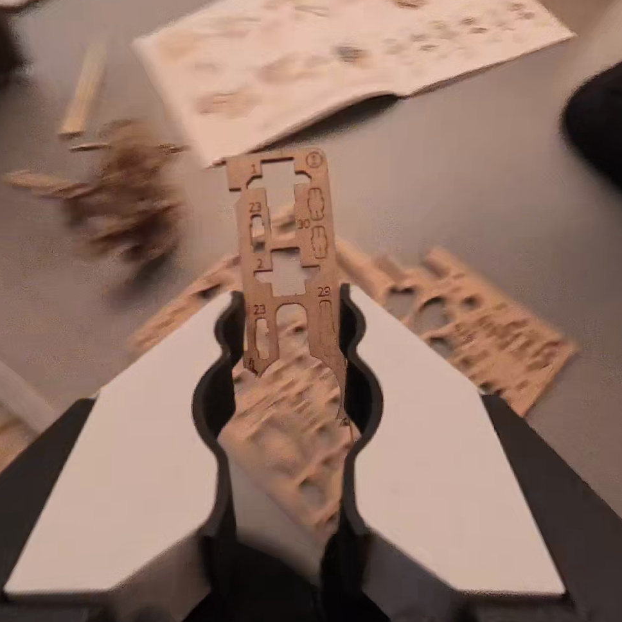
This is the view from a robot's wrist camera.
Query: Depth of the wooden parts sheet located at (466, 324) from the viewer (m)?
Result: I'd say 0.29 m.
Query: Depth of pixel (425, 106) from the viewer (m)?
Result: I'd say 0.38 m.
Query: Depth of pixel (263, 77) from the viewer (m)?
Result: I'd say 0.37 m.
